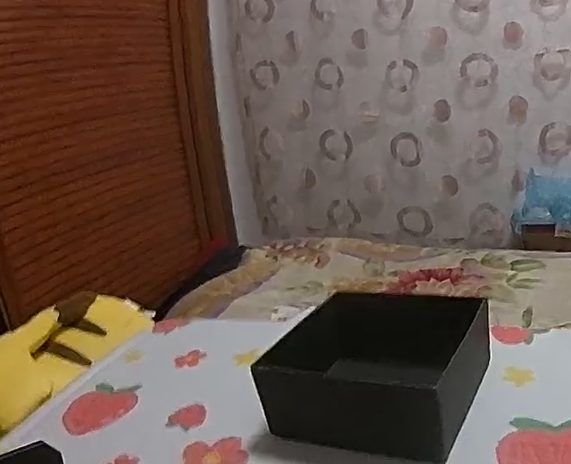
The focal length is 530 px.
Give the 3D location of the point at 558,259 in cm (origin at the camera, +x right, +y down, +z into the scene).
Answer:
(73.4, 5.8, 129.0)

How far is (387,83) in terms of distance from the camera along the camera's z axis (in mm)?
2188

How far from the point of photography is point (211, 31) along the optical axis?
8.105 ft

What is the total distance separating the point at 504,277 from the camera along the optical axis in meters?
1.27

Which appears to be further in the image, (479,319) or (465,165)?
(465,165)

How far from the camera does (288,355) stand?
374 millimetres

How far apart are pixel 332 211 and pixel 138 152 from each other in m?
1.28

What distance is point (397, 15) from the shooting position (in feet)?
6.88

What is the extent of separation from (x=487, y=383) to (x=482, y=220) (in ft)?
6.36

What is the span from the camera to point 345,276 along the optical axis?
4.787 feet

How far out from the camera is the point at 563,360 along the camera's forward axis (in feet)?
1.17

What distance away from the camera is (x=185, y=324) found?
0.60 m

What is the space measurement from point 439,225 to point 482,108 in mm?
552

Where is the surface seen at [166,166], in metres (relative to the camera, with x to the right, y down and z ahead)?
(-0.336, -0.188, 1.438)

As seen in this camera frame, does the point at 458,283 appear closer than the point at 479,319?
No

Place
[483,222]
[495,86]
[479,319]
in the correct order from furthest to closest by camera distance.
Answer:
[483,222] > [495,86] > [479,319]

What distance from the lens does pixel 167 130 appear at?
1444 mm

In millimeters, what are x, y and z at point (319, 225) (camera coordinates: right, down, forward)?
(159, -32, 2504)

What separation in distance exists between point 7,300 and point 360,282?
91.0 cm

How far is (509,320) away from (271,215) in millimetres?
1678

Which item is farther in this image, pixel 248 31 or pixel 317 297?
pixel 248 31

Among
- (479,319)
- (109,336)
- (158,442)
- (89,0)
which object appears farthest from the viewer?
(89,0)

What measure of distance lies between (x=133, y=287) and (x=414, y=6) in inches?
62.71
